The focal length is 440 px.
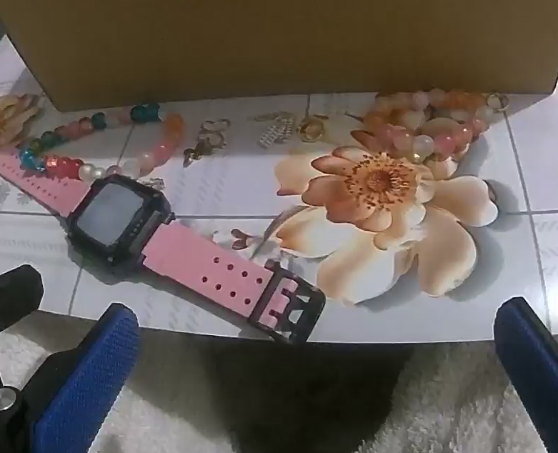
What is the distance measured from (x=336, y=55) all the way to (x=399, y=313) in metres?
0.12

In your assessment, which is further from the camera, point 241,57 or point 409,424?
point 241,57

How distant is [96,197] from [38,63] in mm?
103

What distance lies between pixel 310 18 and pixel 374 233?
9.8 cm

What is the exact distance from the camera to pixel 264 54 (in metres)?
0.20

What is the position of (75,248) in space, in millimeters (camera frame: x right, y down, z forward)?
(-95, 12, 190)

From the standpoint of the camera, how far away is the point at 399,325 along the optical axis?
15.1 centimetres

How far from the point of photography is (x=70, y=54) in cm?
21.5

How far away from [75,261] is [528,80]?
0.782 ft

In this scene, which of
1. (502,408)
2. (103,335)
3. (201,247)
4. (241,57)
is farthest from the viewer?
(241,57)

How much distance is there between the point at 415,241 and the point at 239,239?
0.234 feet

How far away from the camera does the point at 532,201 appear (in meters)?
0.16

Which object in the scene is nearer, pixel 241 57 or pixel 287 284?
pixel 287 284

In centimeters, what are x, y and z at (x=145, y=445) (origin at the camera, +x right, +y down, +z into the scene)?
(-5.1, 8.4, 14.7)

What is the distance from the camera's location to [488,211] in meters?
0.17

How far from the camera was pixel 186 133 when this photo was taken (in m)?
0.22

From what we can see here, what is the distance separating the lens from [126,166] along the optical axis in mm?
218

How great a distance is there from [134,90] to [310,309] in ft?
0.53

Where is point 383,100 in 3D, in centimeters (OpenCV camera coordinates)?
(5.1, -6.2, 20.7)

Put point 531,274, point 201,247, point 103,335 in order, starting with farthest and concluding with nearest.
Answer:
point 201,247
point 531,274
point 103,335

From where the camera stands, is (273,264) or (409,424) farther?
(273,264)

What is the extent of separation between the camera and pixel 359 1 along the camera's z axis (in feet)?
0.55

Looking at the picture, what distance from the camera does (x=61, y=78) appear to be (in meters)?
0.23
